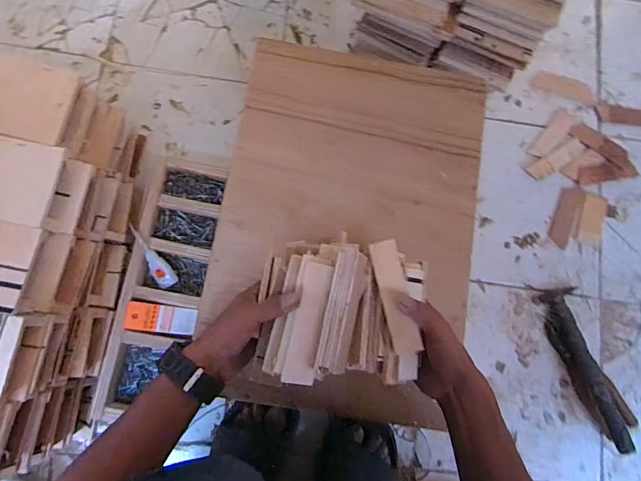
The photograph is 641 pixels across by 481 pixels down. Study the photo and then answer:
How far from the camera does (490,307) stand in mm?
690

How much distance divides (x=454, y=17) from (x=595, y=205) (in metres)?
0.415

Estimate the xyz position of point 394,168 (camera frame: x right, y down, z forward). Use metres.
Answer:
(0.107, -0.105, 0.594)

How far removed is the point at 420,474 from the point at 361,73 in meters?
0.624

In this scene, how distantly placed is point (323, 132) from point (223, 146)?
200mm

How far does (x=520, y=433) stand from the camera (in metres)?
0.655

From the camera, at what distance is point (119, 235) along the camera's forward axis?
60.2 cm

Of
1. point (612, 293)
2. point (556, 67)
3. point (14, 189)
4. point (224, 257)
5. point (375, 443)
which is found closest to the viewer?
point (14, 189)

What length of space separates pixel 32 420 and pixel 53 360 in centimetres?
6.9

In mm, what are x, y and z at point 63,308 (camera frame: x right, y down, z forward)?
(-308, 81, 487)

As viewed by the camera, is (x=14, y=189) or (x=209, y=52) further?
(x=209, y=52)

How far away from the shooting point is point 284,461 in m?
0.609

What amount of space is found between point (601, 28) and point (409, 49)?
45.6 cm

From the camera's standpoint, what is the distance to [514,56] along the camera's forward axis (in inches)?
23.64

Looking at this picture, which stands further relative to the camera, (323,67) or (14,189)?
(323,67)

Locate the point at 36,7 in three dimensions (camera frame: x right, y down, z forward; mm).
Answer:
(-501, -410, 708)

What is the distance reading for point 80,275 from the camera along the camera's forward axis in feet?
1.708

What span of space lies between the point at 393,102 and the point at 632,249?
507mm

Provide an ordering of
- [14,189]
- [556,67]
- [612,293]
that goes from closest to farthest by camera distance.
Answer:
[14,189]
[612,293]
[556,67]

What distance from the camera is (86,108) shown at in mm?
497

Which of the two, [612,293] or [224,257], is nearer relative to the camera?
[224,257]

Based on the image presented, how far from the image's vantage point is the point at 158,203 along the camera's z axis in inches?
25.14

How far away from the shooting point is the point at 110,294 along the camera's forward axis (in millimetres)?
602
